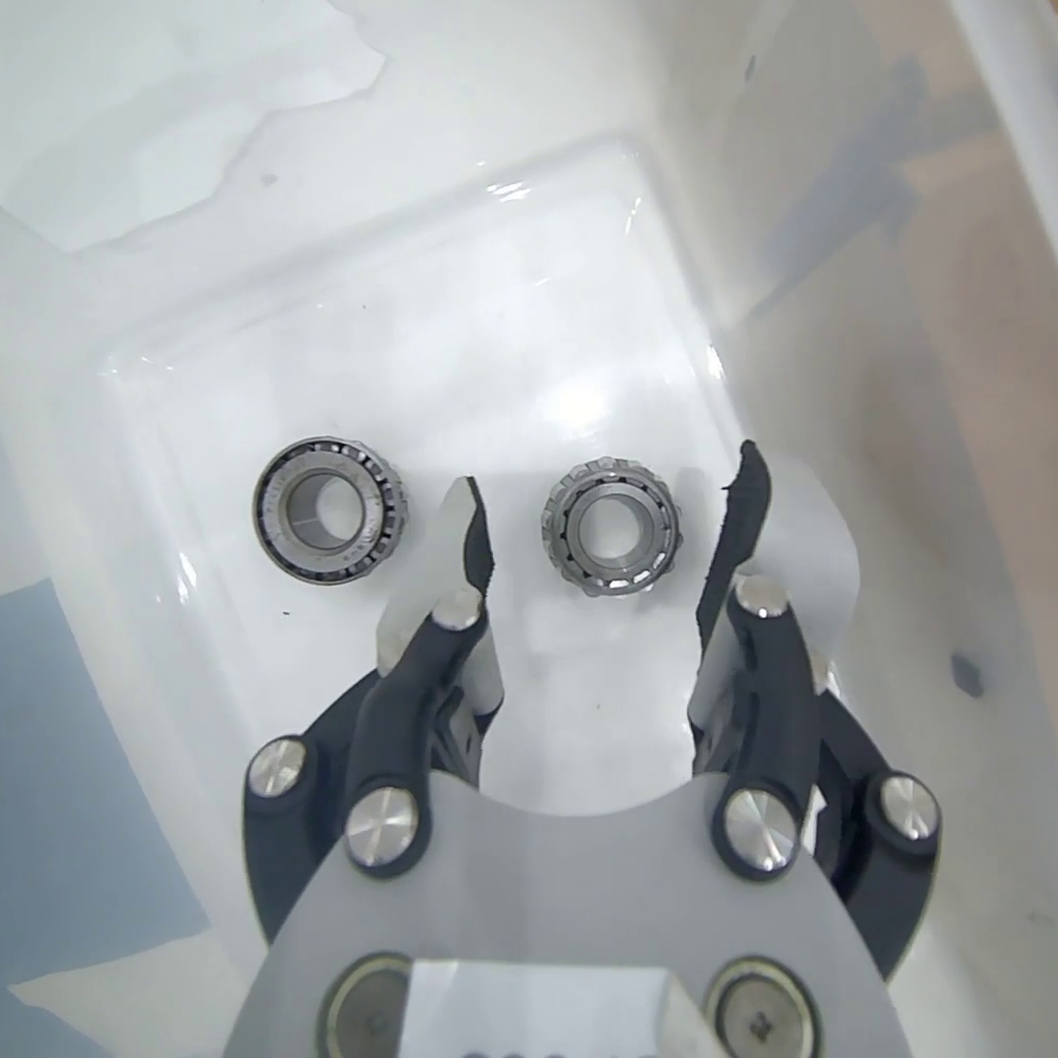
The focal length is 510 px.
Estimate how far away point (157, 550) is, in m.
0.141
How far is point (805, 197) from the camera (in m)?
0.089
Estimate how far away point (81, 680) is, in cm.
14.1
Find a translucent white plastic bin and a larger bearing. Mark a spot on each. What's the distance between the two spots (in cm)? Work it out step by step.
Translucent white plastic bin: pixel (655, 207), depth: about 14.2 cm
Larger bearing: pixel (319, 550), depth: about 12.9 cm
Offset in the image plane: about 13.1 cm
Depth offset = 14.2 - 12.9 = 1.3 cm
Straight-line distance = sqrt(offset in the image plane^2 + depth offset^2) = sqrt(13.1^2 + 1.3^2) = 13.2 cm
